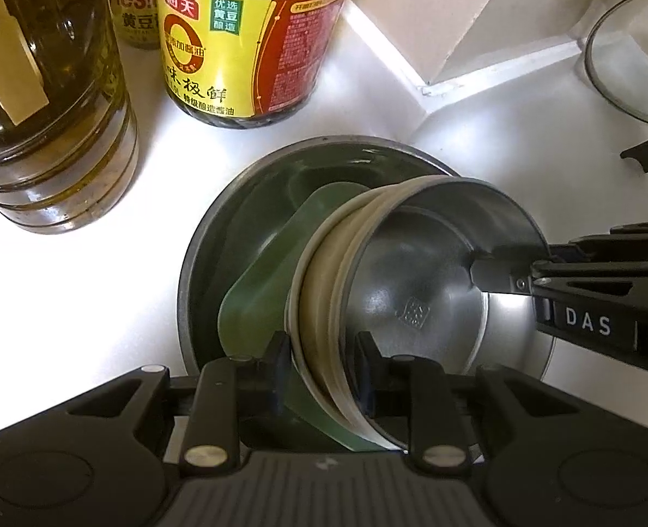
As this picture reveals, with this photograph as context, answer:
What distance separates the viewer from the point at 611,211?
0.337 meters

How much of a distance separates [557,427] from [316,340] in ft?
0.297

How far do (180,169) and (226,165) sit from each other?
0.030 m

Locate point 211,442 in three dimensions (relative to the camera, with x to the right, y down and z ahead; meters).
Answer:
(-0.020, 0.032, 0.066)

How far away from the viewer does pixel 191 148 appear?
0.250 meters

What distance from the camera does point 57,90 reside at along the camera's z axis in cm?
12.5

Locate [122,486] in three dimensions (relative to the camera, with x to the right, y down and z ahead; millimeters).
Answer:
(-31, 35, 51)

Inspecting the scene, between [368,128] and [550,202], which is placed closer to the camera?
[368,128]

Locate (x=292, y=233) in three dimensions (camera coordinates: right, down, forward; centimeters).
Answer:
(-1.8, -1.7, 23.0)

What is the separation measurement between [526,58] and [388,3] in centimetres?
14.1

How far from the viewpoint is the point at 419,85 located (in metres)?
0.237

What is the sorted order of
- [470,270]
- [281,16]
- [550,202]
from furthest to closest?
[550,202], [470,270], [281,16]

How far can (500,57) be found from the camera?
253 millimetres

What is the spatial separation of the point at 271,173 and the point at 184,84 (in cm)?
7.7

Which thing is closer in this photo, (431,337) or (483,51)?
(431,337)

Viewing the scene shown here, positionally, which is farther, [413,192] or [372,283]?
[372,283]

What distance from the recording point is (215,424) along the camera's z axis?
0.233ft

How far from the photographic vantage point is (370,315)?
0.186 meters

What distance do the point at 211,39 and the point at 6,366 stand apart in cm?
22.3

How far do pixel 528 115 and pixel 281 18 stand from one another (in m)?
0.274

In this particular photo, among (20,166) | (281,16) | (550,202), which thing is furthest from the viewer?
(550,202)

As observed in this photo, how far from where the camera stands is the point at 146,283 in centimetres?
22.2

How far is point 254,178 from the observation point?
219mm
